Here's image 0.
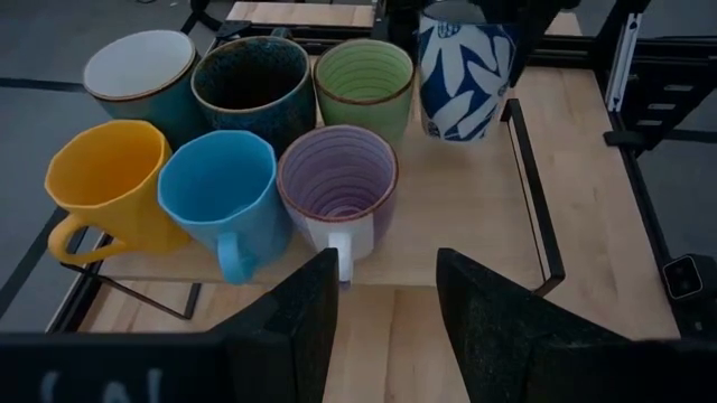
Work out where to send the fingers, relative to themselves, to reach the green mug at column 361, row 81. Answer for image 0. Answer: You'd move 1.1 centimeters left, 4.8 centimeters up and 26.9 centimeters forward.
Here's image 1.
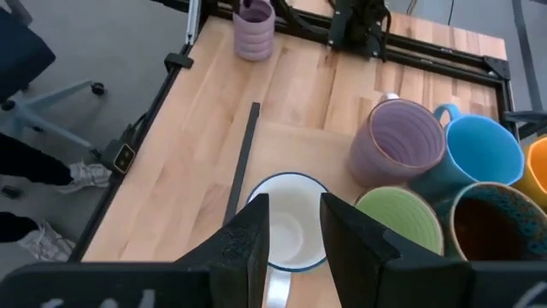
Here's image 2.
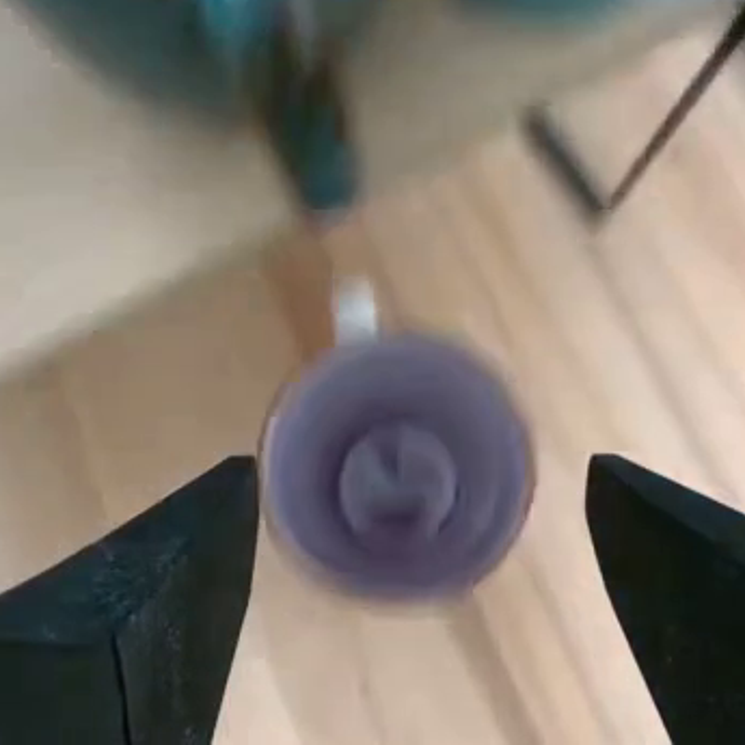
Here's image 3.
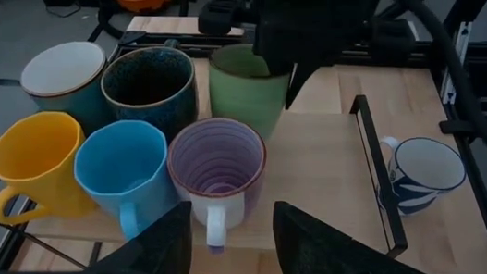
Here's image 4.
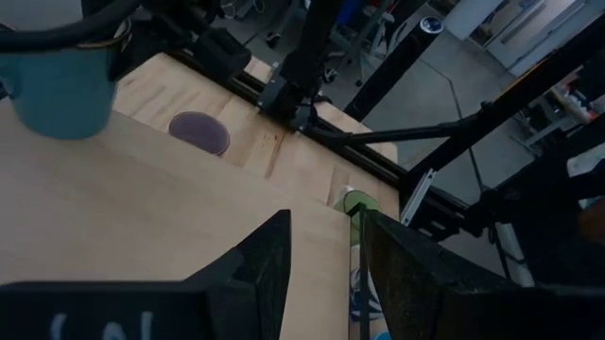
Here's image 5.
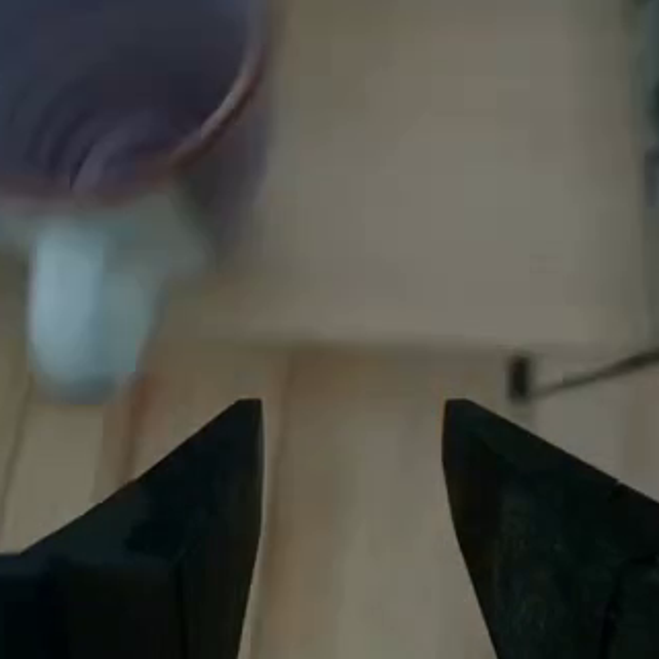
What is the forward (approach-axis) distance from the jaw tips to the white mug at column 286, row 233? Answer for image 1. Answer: 17.9 centimeters or so.
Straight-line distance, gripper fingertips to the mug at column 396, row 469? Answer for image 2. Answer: About 12.4 centimeters straight-line.
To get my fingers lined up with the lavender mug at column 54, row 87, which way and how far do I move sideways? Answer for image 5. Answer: It comes to 7.7 centimeters left.
